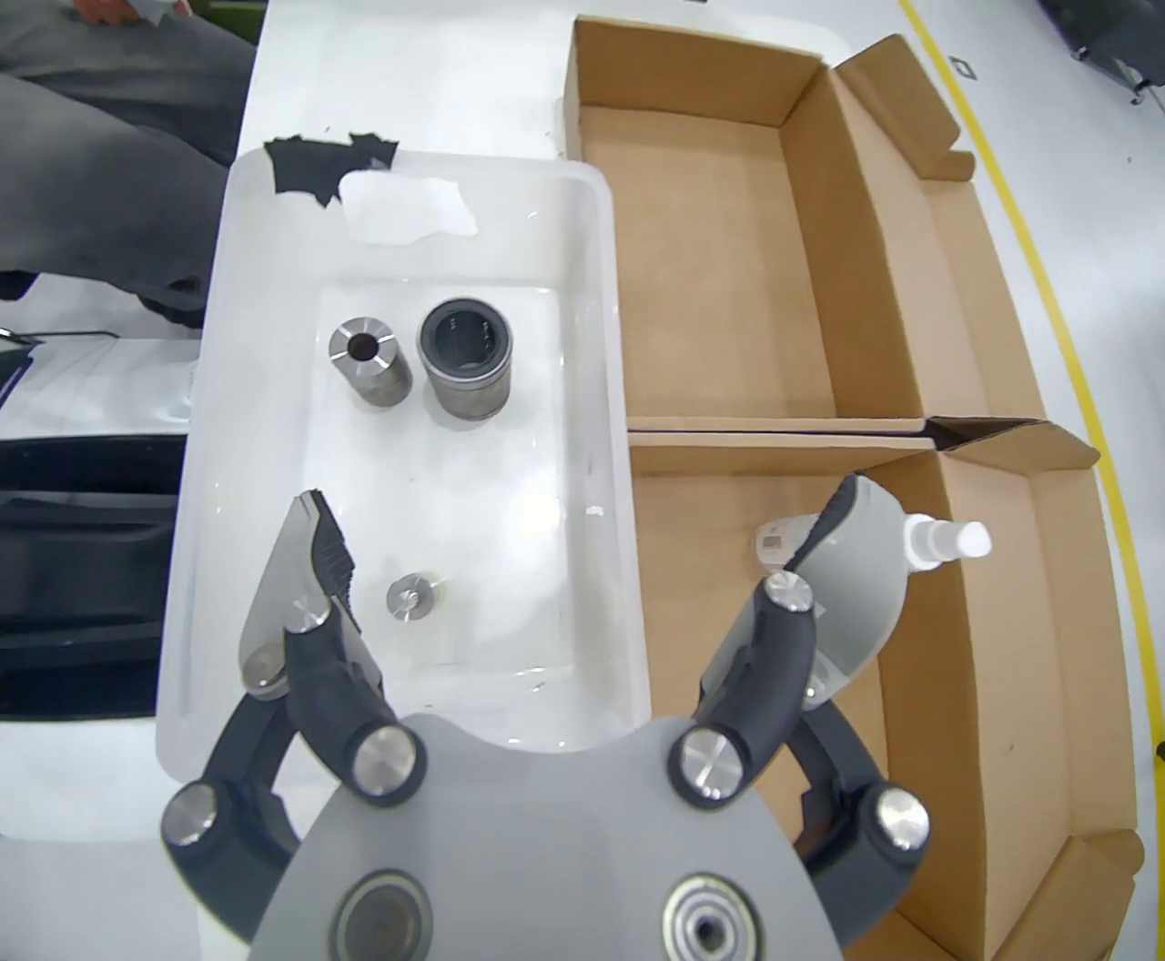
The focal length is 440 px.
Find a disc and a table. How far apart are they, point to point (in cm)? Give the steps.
Disc: pixel (411, 597), depth ≈ 22.9 cm
Table: pixel (410, 82), depth ≈ 35.2 cm
Offset across the image ≈ 39.8 cm
Depth offset = 35.2 − 22.9 = 12.3 cm
Straight-line distance = √(offset across the image² + depth offset²) = √(39.8² + 12.3²) = 41.7 cm
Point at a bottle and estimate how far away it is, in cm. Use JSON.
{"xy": [937, 541], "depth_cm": 18.1}
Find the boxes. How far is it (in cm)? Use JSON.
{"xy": [728, 273], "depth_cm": 34.9}
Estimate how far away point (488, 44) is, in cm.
37.1
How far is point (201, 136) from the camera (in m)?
0.491
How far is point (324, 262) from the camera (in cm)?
29.0
